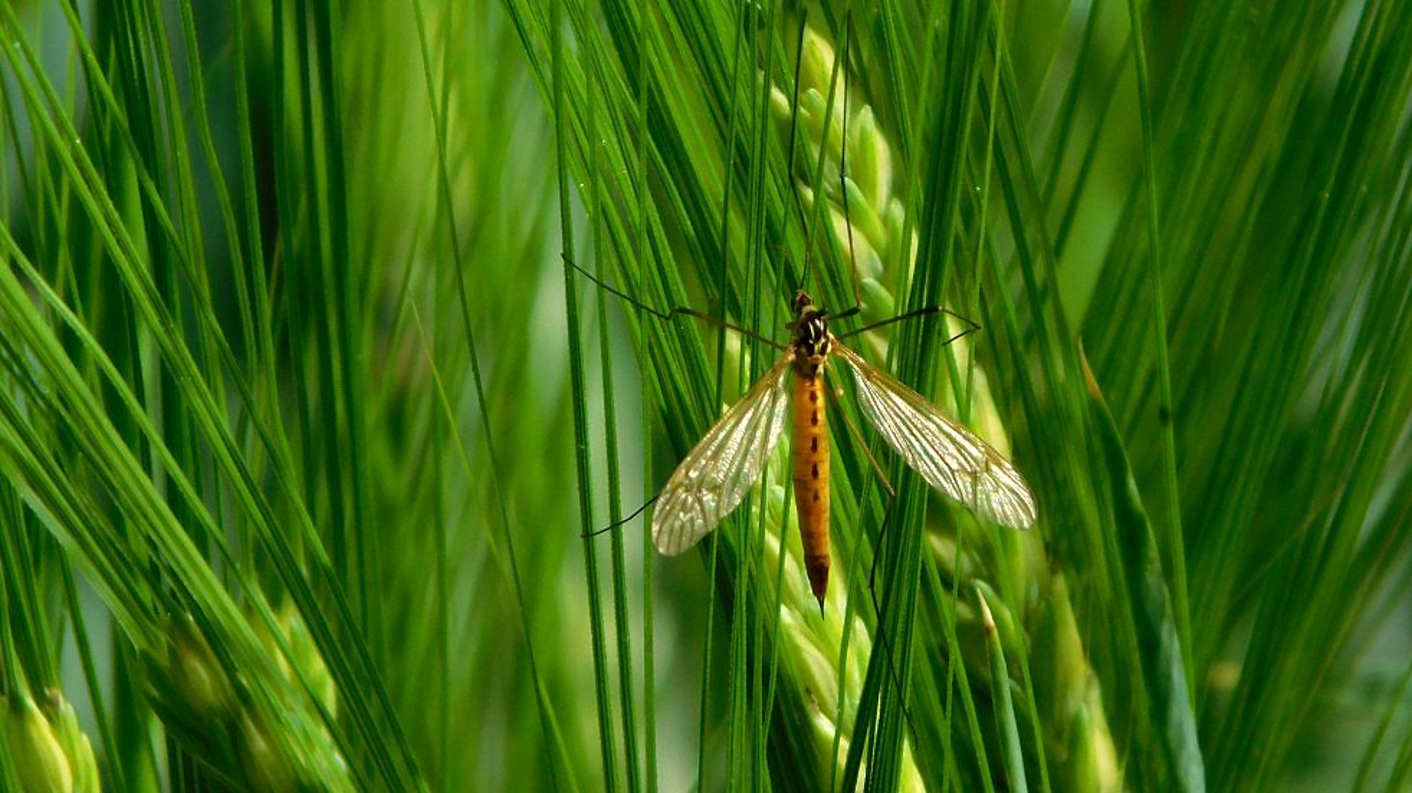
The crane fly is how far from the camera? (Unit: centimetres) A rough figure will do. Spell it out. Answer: twenty centimetres
